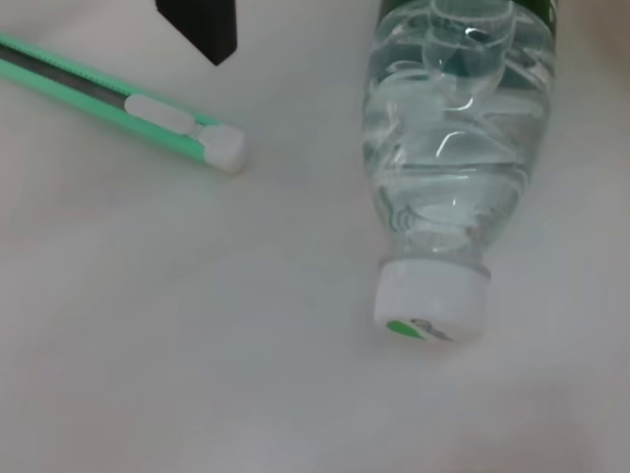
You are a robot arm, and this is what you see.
* **the art knife at pixel (x=111, y=95) z distance from camera:** 251 millimeters
* **real distance the art knife at pixel (x=111, y=95) to the point at (x=421, y=389):** 156 millimeters
* **camera-to-point at (x=191, y=470) distance:** 209 millimeters
* **range offset the point at (x=339, y=101) behind the point at (x=421, y=389):** 40 millimeters
* **3D dist the point at (x=191, y=470) to the point at (x=339, y=101):** 142 millimeters
